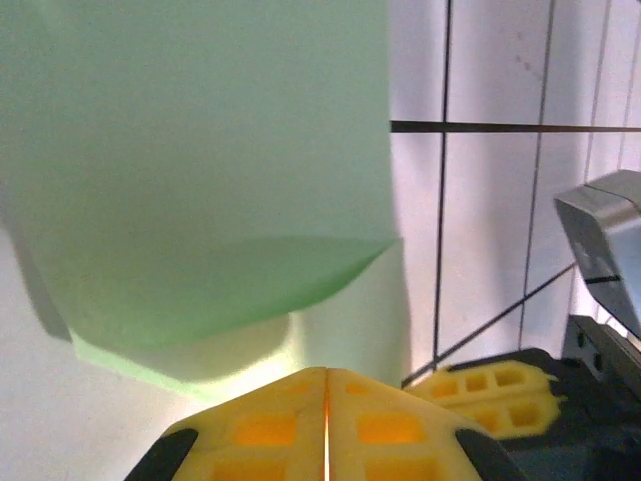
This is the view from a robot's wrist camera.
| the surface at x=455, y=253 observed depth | 17.3 centimetres |
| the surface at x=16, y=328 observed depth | 7.0 centimetres |
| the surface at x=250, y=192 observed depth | 9.8 centimetres |
